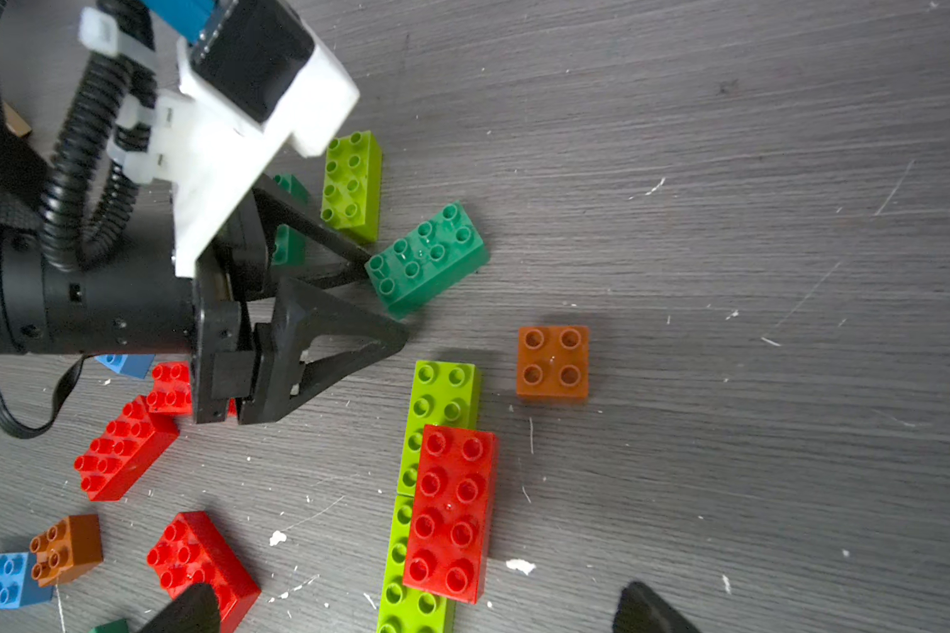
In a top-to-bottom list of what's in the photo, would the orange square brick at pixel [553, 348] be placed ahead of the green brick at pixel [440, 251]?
No.
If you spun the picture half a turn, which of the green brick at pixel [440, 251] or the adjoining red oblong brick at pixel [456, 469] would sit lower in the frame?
The green brick.
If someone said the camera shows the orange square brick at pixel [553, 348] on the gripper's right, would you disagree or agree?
Agree.
